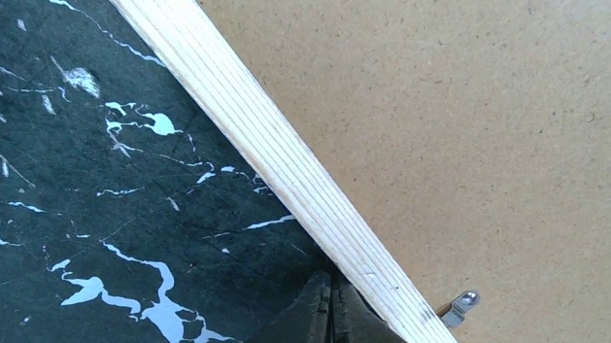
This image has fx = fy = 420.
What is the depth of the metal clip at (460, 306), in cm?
16.0
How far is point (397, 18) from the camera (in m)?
0.122
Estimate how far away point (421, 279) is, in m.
0.152
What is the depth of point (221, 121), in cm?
11.4
